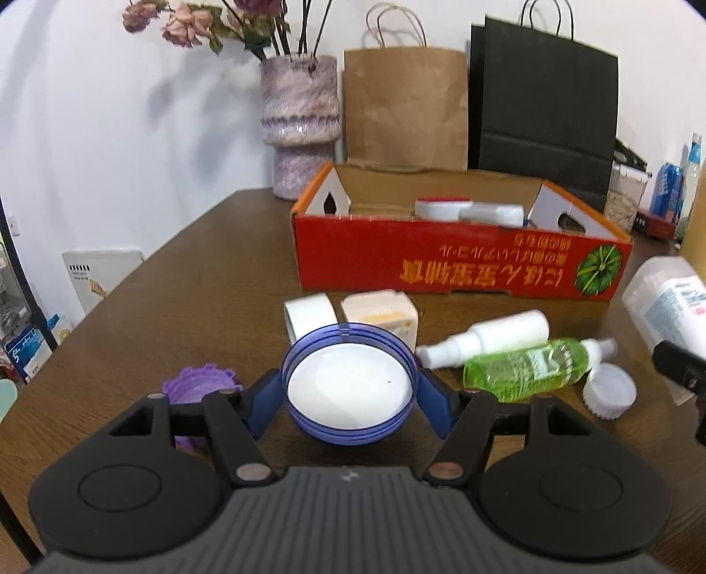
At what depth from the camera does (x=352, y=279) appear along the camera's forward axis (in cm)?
28.3

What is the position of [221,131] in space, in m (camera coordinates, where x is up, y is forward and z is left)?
(0.335, 0.579, 0.267)

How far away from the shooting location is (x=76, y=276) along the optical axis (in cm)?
83.7

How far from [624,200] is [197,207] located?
35.25 inches

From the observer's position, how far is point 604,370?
17.4 centimetres

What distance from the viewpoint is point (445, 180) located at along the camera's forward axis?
17.45 inches

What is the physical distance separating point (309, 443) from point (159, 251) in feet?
1.120

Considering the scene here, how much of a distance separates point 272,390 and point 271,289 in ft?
0.597

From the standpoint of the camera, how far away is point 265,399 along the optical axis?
11.5 centimetres

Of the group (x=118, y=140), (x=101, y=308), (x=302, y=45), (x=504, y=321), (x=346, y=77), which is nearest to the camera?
(x=504, y=321)

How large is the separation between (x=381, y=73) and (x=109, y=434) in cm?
56.9

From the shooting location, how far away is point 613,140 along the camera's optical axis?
0.377 metres

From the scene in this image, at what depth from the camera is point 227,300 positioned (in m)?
0.282

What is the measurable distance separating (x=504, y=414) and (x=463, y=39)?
0.616 m

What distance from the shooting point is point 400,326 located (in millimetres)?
196

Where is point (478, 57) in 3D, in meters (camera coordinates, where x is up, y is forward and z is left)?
(0.375, 0.393, -0.201)

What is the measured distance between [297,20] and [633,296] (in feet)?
2.114

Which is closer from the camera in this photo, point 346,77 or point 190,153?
point 346,77

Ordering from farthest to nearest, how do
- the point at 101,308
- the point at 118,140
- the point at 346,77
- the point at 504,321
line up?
the point at 118,140, the point at 346,77, the point at 101,308, the point at 504,321

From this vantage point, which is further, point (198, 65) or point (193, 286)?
point (198, 65)

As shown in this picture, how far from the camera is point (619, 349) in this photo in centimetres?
21.5

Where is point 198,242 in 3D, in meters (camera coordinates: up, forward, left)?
(0.068, 0.394, 0.199)

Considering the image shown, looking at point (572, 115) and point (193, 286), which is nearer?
point (193, 286)
